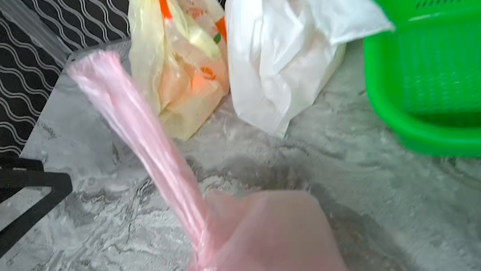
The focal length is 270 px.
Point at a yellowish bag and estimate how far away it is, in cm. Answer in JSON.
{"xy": [177, 55], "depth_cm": 38.7}
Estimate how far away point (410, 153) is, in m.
0.314
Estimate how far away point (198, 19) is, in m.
0.378
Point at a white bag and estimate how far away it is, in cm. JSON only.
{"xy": [298, 9], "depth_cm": 30.4}
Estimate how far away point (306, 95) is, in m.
0.354
